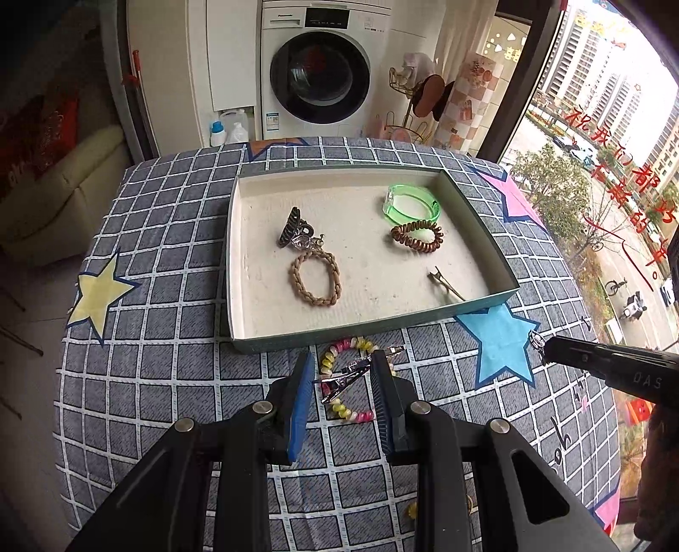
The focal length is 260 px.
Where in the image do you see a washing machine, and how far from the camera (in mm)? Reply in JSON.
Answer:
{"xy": [322, 80], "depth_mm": 917}

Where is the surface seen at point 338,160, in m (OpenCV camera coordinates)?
(-0.006, -0.201, 0.370)

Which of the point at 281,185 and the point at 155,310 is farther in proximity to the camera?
the point at 281,185

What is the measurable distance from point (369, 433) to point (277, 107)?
4.669 ft

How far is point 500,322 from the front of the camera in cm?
25.6

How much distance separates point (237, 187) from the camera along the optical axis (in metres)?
0.277

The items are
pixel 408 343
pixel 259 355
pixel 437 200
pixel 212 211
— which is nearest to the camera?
pixel 259 355

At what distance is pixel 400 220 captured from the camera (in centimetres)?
29.8

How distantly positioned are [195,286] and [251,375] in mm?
111

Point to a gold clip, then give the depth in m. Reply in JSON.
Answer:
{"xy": [444, 282], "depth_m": 0.269}

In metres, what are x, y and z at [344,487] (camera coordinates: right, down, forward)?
(0.002, 0.153, 0.161)

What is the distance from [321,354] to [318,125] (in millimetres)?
1371

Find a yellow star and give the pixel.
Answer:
[99,292]

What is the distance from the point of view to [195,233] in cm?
27.0

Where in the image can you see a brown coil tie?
[416,237]

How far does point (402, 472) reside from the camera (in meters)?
0.172

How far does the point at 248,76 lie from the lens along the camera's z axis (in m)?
0.904

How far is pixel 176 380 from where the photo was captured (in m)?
0.186

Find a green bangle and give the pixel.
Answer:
[409, 204]

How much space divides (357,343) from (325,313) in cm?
4.0

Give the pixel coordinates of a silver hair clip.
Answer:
(352, 374)

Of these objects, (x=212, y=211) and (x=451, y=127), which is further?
(x=451, y=127)

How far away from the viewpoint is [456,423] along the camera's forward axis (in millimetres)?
69
